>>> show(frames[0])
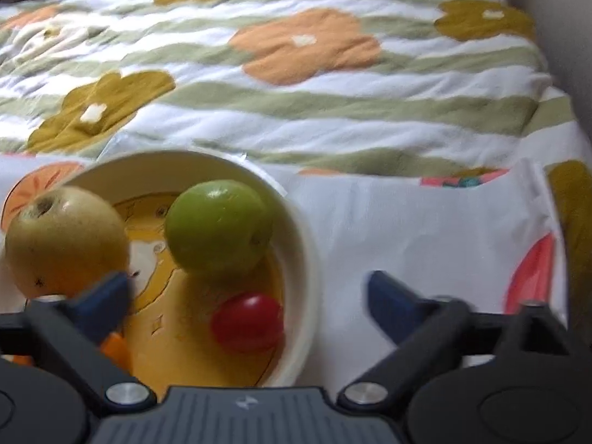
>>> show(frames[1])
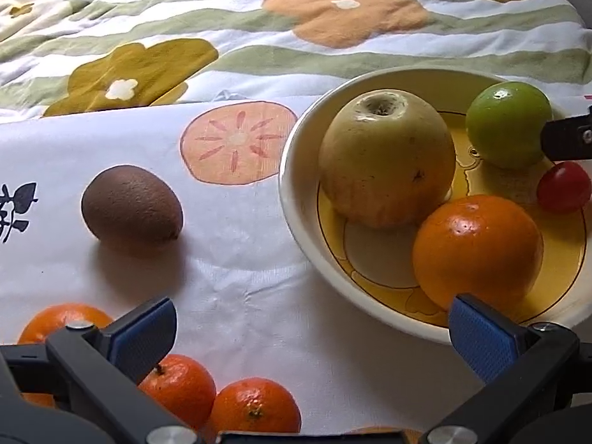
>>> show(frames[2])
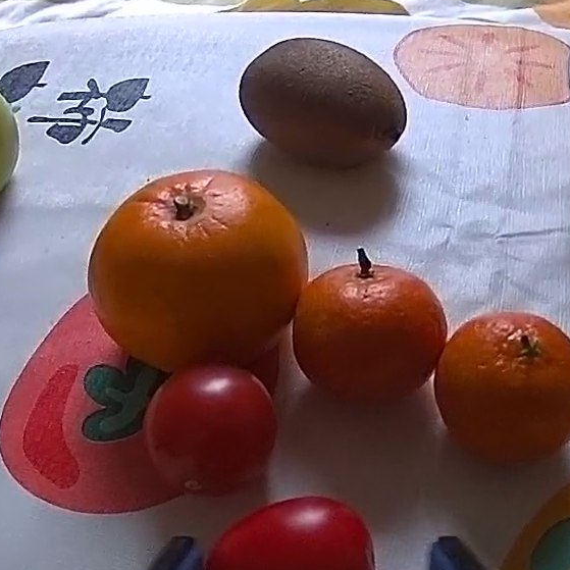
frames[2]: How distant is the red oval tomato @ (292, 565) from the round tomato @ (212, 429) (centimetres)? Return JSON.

{"answer_cm": 5.0}

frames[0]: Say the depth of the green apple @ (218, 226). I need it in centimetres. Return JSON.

{"answer_cm": 19.2}

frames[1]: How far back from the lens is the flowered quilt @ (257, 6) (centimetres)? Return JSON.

{"answer_cm": 79.5}

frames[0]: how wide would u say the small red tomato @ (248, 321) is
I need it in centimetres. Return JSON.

{"answer_cm": 3.5}

